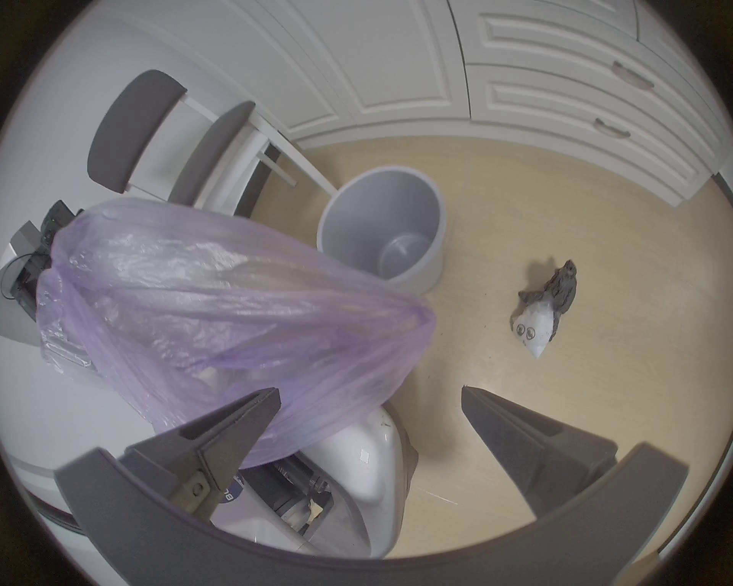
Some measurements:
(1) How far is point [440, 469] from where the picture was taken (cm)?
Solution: around 38.7 centimeters
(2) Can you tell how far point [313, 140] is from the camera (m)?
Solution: around 0.761 meters
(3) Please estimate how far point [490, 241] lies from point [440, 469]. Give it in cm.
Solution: around 59.5 centimeters
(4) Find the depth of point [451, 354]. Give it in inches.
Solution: around 17.2 inches
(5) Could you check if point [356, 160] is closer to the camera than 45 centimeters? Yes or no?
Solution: no
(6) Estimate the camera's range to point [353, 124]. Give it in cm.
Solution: around 60.2 centimeters
